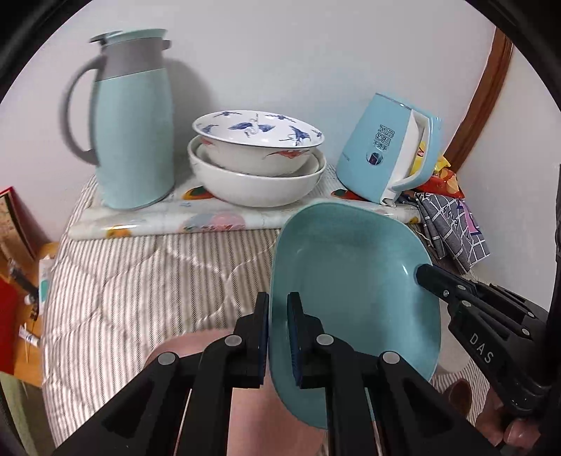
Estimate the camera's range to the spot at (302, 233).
approx. 15.4 cm
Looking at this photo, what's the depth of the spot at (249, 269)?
approx. 24.6 cm
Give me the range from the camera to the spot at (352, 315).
approx. 14.7 cm
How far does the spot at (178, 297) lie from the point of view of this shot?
approx. 20.5 cm
